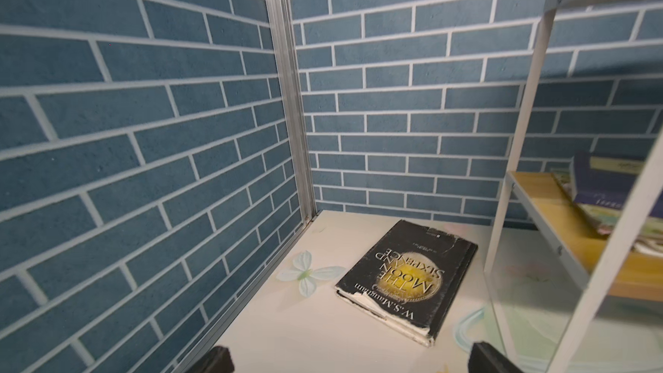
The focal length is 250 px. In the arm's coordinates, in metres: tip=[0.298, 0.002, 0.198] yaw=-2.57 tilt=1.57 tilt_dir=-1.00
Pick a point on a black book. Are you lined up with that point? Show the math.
Black book: pixel (407, 275)
Going straight down, the gripper lands: below the image
Gap right in the image: about 0.079 m
Gap up in the image: about 0.238 m
Image right, in the arm's axes = (cos(yaw), sin(yaw)) = (cos(-2.57), sin(-2.57)) = (-0.841, -0.541)
Image up, in the arm's axes = (-sin(yaw), cos(yaw)) = (0.541, -0.841)
Move = gap right * image right + gap up * image up = 0.079 * (-0.841, -0.541) + 0.238 * (0.541, -0.841) = (0.062, -0.243) m
Goal = tip + move = (0.298, 0.002) + (0.062, -0.243) = (0.360, -0.241) m
Length of the move = sqrt(0.062^2 + (-0.243)^2) = 0.251 m
Lined up (within 0.02 m)? 0.251 >= 0.02, so no
